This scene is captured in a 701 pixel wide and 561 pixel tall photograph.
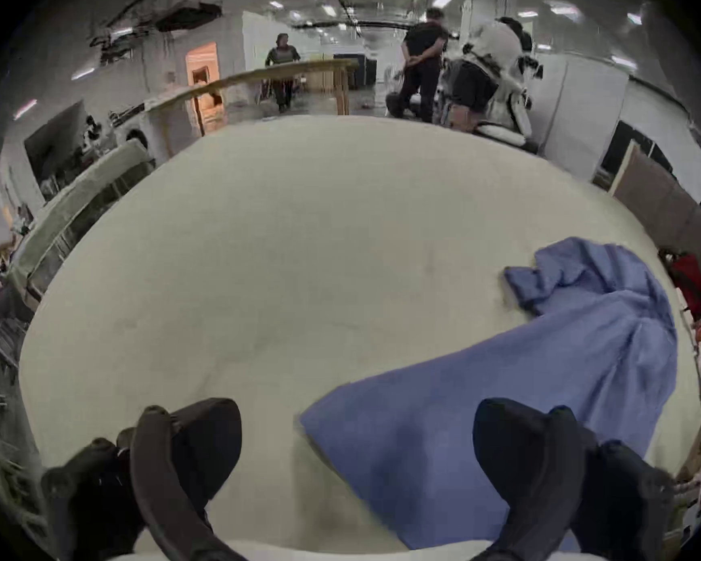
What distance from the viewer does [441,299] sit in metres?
0.181

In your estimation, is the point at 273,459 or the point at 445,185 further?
the point at 445,185

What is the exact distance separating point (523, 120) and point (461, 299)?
2662mm

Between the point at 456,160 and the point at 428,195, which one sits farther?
the point at 456,160

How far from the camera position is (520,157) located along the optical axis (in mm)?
561

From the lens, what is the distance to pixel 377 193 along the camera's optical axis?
297 mm

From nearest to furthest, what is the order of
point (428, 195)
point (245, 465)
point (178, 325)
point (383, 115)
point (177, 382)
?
point (245, 465) < point (177, 382) < point (178, 325) < point (428, 195) < point (383, 115)

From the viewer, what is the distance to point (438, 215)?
265 mm

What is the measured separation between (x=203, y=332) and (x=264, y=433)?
0.324 feet

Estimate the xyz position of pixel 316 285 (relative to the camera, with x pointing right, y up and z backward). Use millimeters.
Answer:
(-29, -4, -193)

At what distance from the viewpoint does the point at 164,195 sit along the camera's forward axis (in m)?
0.365

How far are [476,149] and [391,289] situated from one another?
594 millimetres

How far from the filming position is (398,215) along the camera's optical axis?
0.263m

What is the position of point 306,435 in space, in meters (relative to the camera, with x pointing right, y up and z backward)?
(-0.028, -0.094, -0.117)

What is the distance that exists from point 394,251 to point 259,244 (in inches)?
5.56

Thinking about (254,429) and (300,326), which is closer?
(254,429)

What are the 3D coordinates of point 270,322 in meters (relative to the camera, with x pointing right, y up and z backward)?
(-0.062, -0.032, -0.170)

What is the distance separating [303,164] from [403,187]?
18.9 centimetres

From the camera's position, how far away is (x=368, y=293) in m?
0.187

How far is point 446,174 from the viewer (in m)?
0.359

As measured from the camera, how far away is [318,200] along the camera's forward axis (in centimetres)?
28.7

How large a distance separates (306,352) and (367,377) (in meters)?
0.045

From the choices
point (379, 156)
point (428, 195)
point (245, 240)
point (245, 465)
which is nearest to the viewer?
point (245, 465)
